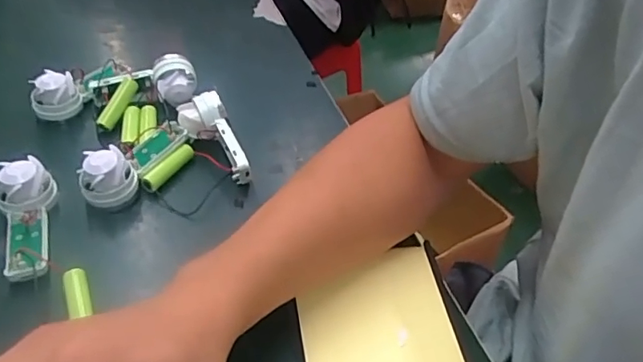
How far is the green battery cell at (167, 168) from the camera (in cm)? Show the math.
Edge pixels: (144, 188), (191, 147)
Actual size ≈ 5.1 cm
Size in the image = √((191 - 144)² + (188 - 147)²) = 62 px
Focal length ≈ 520 px
Distance from the camera = focal length · actual size / size in the image = 520 · 5.1 / 62 = 42.8 cm
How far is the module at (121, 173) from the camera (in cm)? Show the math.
Edge pixels: (78, 177), (188, 138)
Actual size ≈ 9.3 cm
Size in the image = √((188 - 78)² + (177 - 138)²) = 117 px
Distance from the camera = focal length · actual size / size in the image = 520 · 9.3 / 117 = 41.3 cm
